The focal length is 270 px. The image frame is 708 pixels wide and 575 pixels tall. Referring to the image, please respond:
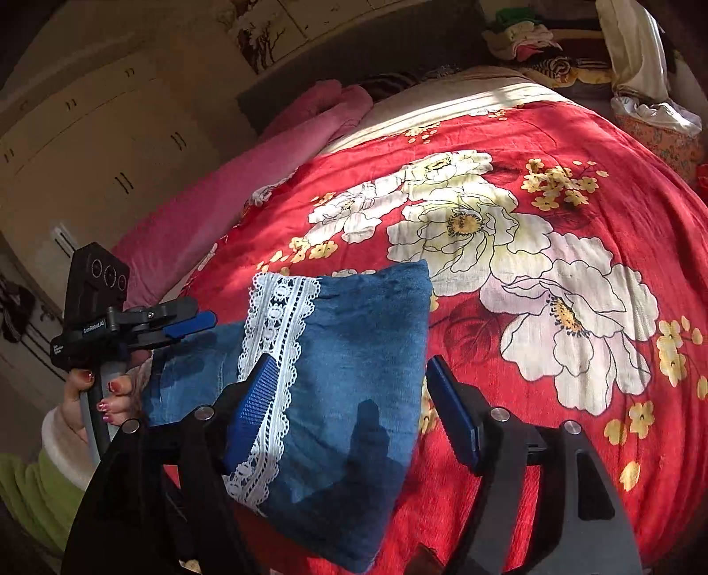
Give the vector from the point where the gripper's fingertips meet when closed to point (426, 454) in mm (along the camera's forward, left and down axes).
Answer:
(10, -44, 63)

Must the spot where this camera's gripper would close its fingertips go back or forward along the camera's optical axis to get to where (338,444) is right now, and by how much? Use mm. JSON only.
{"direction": "forward", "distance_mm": 29}

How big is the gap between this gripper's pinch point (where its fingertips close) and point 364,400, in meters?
0.054

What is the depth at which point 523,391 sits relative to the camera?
13.4 cm

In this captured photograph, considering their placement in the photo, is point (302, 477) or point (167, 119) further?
point (167, 119)

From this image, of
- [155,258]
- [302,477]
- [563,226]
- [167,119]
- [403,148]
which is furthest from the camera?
[167,119]

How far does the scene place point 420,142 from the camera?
48.4 centimetres

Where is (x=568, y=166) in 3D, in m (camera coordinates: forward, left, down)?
(0.218, -0.258, -0.148)

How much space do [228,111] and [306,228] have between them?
265.9 cm

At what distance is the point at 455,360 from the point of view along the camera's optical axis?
0.170m

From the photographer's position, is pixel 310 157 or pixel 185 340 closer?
pixel 185 340

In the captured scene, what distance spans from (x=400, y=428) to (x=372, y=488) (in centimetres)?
4.2

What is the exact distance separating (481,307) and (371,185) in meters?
0.292

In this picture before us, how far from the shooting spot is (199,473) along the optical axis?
0.167ft

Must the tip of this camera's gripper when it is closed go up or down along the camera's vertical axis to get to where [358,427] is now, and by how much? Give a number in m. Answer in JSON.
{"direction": "down", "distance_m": 0.052}

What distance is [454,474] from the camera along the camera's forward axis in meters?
0.122

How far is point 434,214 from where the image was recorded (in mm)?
289

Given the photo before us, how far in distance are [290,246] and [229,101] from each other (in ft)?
8.730

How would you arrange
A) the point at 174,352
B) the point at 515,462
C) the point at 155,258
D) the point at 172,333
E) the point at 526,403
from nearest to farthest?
the point at 515,462
the point at 526,403
the point at 172,333
the point at 174,352
the point at 155,258

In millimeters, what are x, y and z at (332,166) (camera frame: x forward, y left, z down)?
(585, 45, -289)

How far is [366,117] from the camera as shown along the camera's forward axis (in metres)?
1.024

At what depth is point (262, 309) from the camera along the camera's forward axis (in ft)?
0.771

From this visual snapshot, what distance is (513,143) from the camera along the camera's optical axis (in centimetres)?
31.5

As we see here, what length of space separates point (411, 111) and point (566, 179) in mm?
736

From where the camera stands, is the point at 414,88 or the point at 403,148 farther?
the point at 414,88

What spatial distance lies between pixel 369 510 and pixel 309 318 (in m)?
0.154

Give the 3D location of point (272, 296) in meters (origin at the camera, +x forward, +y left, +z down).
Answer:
(0.238, 0.071, 0.004)
